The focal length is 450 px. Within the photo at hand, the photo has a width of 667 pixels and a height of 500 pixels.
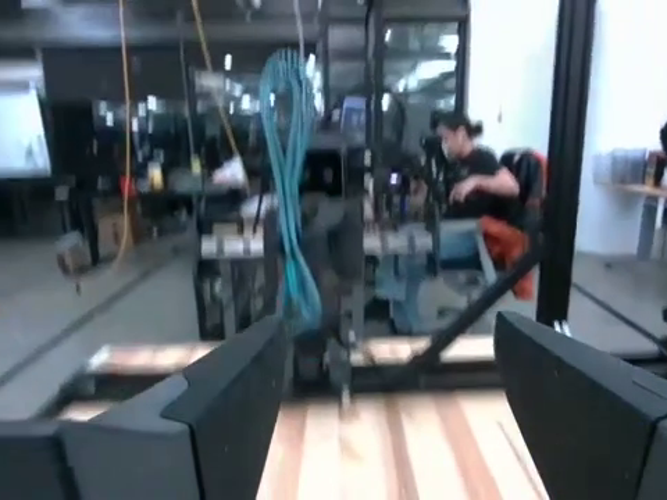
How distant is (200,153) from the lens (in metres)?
4.40

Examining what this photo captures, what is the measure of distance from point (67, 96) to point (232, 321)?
3.33 m

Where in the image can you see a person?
[463,153]

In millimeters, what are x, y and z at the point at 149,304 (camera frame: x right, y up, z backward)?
(-1386, -415, -3425)

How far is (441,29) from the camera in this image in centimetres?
432.1

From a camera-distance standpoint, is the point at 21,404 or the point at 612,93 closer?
the point at 21,404

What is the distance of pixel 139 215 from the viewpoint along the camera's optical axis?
14.801ft

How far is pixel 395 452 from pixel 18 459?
0.58 m

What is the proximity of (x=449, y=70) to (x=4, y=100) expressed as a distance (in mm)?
4152

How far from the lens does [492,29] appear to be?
12.939ft

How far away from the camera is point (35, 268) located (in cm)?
439.0

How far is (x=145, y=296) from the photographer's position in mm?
3595

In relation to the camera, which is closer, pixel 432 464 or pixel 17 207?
pixel 432 464

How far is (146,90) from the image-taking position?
13.968 ft

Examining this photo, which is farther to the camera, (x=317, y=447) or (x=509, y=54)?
(x=509, y=54)

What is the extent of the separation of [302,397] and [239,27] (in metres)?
4.34

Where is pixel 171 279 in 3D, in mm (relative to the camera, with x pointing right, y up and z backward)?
(-1422, -264, -3999)

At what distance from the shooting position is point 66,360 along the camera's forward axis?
8.588 feet
